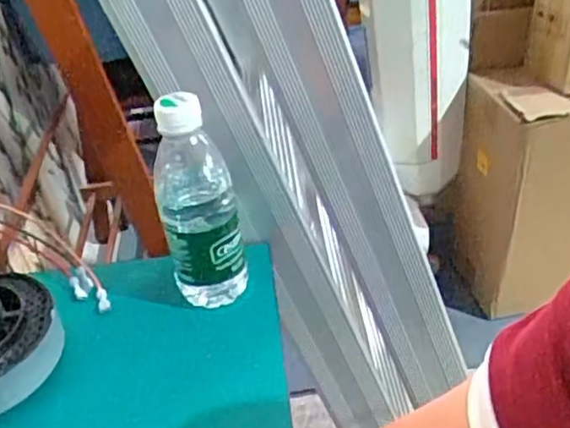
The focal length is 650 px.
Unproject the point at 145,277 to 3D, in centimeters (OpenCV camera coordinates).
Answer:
(-12.6, 5.7, 58.3)

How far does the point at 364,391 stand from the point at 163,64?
43.8 centimetres

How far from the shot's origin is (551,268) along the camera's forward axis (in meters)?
1.44

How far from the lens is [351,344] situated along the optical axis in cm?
73.5

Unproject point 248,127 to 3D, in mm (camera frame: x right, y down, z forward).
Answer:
(-32, -77, 576)

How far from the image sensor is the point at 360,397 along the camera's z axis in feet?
2.45

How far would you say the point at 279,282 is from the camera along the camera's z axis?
0.66 metres

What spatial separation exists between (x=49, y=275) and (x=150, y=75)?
0.20 meters

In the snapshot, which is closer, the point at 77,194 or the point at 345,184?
the point at 345,184

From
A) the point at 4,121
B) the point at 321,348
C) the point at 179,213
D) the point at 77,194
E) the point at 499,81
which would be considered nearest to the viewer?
the point at 179,213

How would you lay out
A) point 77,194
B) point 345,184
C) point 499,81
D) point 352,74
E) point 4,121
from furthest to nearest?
point 77,194, point 4,121, point 499,81, point 345,184, point 352,74

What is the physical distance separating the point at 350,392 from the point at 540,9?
0.98m

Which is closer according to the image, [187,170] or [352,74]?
[187,170]

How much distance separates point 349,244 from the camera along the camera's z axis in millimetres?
692

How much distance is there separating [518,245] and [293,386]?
22.62 inches

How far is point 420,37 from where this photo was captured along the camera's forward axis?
1364 mm

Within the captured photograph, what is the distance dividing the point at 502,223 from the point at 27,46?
119.8 centimetres

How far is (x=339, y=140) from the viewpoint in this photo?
1.965ft

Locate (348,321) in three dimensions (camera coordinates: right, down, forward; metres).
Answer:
(0.071, 0.120, 0.727)

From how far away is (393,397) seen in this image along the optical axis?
76.7cm

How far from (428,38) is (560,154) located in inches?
13.92

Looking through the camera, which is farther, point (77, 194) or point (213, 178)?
point (77, 194)

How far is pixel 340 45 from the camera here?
57.0 centimetres
